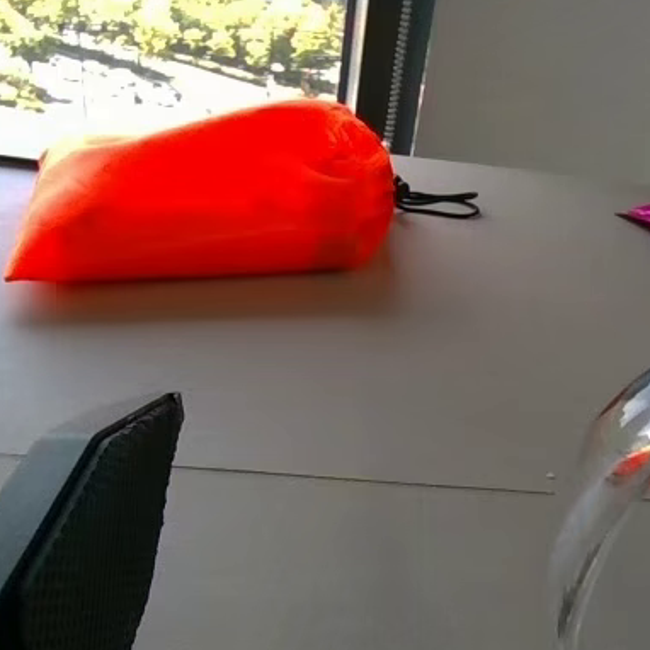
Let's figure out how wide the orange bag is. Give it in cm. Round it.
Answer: 7
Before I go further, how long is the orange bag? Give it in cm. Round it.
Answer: 16
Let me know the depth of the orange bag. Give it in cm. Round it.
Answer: 29
